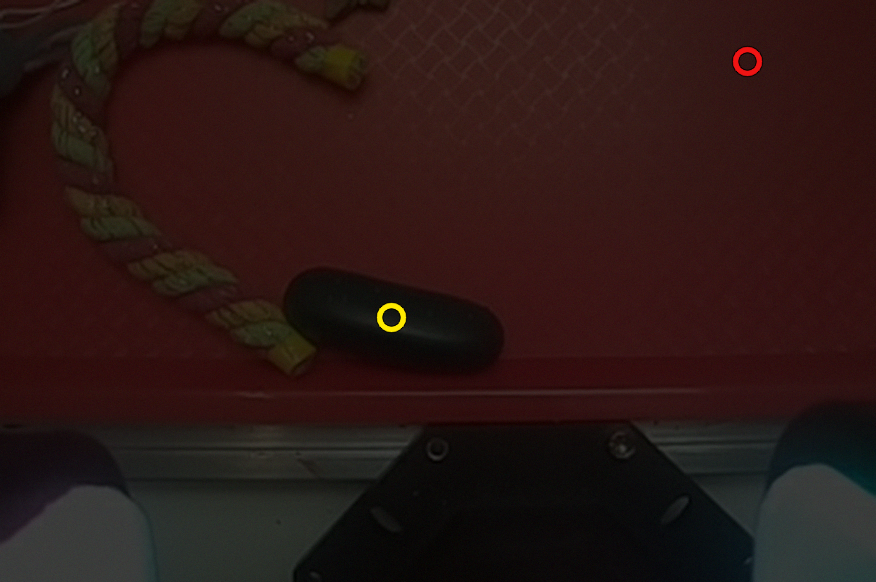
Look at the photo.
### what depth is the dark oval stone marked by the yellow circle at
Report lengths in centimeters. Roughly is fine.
Its depth is about 26 cm.

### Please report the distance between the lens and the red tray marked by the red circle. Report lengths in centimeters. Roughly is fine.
Estimated at 29 cm.

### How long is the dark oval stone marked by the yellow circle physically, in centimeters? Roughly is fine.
It's about 7 cm long.

